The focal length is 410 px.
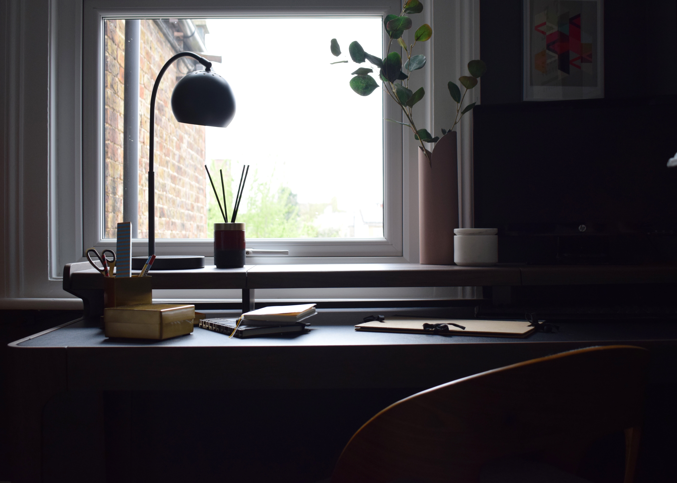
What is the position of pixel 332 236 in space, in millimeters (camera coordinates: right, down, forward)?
(-24, -20, 1634)

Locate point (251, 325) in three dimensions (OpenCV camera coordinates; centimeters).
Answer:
(-20, 20, 96)

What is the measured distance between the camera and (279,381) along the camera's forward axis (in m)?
0.81

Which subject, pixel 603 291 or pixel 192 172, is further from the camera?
pixel 192 172

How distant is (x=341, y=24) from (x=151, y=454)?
1732mm

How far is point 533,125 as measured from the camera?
125 centimetres

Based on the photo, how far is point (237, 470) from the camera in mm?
1410

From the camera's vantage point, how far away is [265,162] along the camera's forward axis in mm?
1636

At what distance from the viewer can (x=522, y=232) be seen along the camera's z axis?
1.25 meters

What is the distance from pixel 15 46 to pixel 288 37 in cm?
96

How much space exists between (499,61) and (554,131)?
395 millimetres

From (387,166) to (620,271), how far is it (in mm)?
845

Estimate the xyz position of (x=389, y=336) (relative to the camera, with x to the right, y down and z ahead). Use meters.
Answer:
(0.11, 0.21, 0.92)

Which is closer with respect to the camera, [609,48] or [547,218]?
[547,218]

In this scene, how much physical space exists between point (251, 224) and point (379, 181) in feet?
1.75

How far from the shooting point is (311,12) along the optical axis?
5.24ft

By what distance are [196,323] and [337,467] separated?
2.04 feet

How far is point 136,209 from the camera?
1.67 meters

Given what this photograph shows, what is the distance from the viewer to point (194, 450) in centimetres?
142

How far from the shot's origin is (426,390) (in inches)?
20.7

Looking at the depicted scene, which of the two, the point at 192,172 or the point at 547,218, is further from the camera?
the point at 192,172
